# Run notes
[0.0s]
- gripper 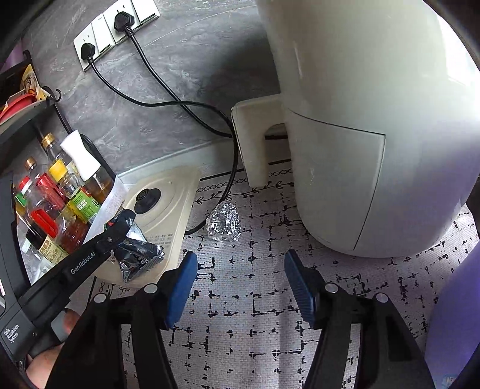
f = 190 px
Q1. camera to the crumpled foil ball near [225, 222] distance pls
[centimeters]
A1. About 20.8 cm

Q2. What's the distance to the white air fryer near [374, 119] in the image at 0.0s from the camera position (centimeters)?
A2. About 6.2 cm

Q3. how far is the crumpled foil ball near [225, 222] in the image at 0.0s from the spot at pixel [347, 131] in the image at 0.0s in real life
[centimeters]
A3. About 16.0 cm

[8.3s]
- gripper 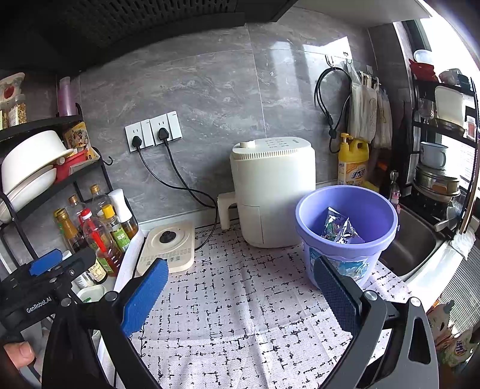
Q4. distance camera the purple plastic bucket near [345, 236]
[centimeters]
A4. About 29.6 cm

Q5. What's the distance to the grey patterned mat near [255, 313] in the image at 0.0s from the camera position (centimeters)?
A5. About 15.1 cm

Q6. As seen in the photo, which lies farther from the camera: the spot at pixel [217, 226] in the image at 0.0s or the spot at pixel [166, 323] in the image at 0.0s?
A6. The spot at pixel [217, 226] in the image at 0.0s

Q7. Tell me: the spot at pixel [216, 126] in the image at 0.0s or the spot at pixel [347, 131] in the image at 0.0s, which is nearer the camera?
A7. The spot at pixel [347, 131] in the image at 0.0s

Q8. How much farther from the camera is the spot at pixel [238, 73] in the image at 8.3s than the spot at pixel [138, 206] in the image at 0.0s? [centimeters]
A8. 18.1 cm

